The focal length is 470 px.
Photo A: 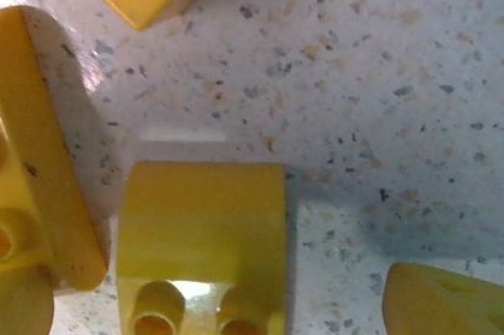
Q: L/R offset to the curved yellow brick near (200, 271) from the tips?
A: 0.003 meters left
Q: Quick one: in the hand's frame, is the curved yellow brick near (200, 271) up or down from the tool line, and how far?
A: 0.008 meters up
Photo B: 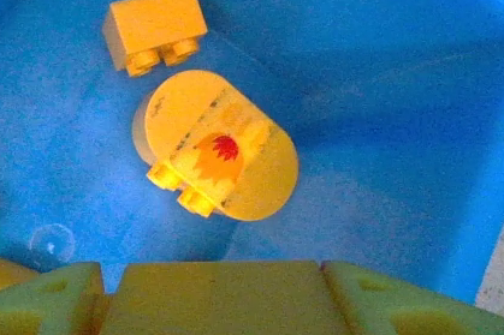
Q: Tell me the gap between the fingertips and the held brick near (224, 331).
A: 0.024 meters
